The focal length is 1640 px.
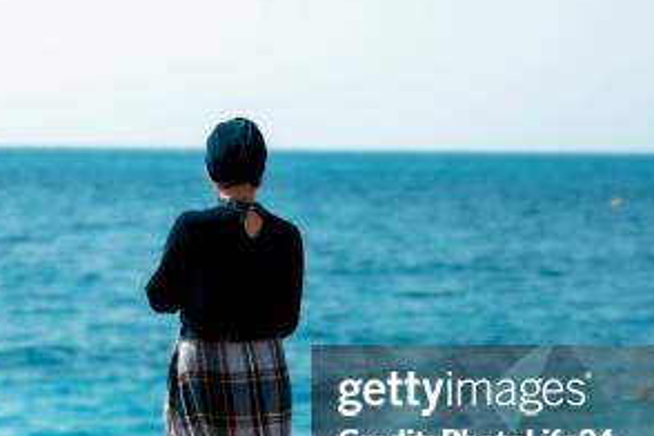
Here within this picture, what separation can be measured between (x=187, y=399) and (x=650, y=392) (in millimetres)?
4023

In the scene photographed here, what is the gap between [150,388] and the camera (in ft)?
97.3

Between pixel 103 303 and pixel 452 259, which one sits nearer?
pixel 103 303

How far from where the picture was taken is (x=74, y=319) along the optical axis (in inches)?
1529

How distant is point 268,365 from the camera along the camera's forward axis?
488cm

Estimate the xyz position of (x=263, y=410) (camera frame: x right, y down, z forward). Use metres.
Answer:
(-0.19, 0.57, 4.85)

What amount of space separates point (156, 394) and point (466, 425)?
75.7 ft

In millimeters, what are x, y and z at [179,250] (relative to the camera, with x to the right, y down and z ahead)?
(-436, 95, 4815)

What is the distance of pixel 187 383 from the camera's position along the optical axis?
483 centimetres

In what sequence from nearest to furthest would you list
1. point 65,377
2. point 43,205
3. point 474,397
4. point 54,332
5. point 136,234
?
point 474,397 → point 65,377 → point 54,332 → point 136,234 → point 43,205

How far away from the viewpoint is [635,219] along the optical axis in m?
72.7

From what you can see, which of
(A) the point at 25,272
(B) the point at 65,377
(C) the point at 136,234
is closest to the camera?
(B) the point at 65,377

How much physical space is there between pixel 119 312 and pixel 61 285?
5.92m

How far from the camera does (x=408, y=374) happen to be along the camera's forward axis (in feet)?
22.4

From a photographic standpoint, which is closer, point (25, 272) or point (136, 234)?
point (25, 272)

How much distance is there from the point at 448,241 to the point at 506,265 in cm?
813

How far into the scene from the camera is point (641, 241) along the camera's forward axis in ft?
203

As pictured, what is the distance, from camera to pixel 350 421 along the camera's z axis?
6.66m

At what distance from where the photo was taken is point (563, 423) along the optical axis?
701 centimetres

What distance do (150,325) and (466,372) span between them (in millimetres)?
30853

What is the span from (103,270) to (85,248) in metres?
6.95

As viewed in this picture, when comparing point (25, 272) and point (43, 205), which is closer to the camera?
point (25, 272)

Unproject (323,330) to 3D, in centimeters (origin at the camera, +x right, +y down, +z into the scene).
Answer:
(-8, 265, 3867)
